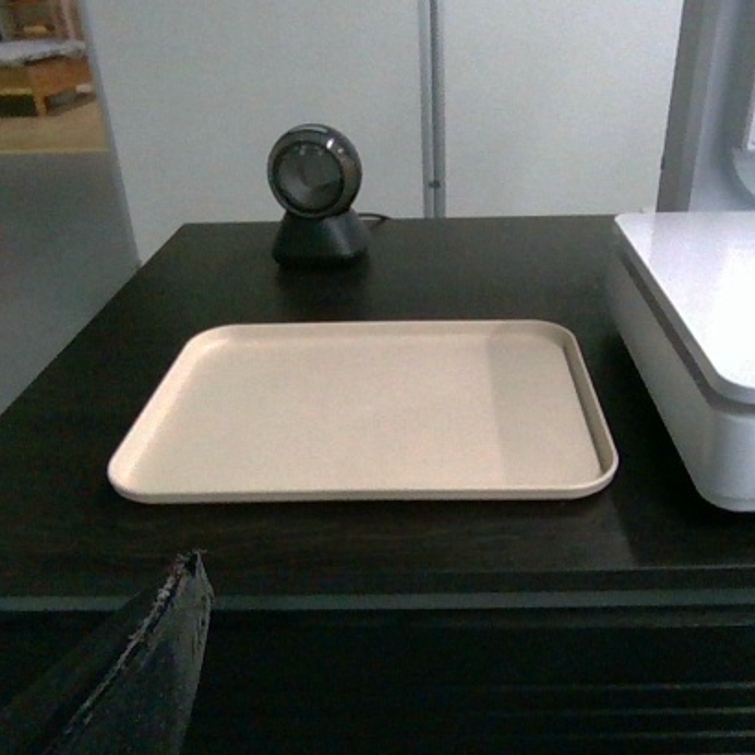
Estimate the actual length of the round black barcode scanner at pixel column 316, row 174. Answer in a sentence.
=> I'd say 13.3 centimeters.
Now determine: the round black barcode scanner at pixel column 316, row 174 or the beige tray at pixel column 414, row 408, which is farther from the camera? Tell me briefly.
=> The round black barcode scanner, I'd say.
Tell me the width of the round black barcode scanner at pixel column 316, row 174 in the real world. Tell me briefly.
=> Approximately 8.1 centimeters.
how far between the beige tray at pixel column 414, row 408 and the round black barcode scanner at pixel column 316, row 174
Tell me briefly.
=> Estimated: 32.7 centimeters.
